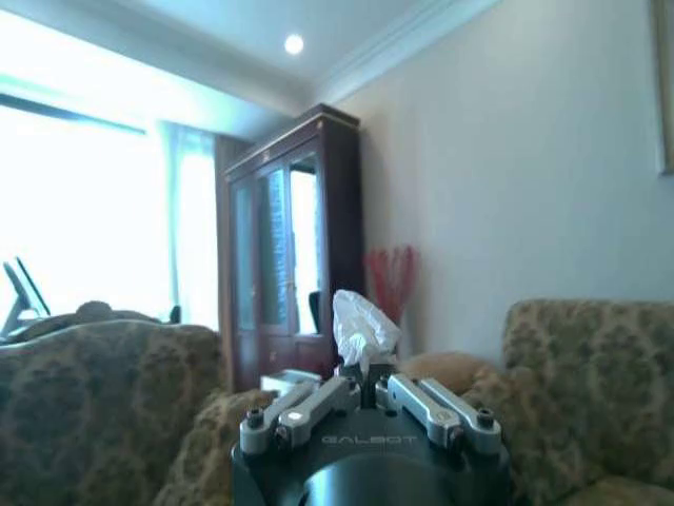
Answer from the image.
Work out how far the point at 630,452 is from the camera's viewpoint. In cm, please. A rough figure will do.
135

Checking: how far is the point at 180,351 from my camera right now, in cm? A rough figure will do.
158

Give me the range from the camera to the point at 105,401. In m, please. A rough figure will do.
1.35

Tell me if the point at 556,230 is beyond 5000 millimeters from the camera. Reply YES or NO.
NO.

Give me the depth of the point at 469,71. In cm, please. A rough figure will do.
226

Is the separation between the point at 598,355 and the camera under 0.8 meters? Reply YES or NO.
NO.

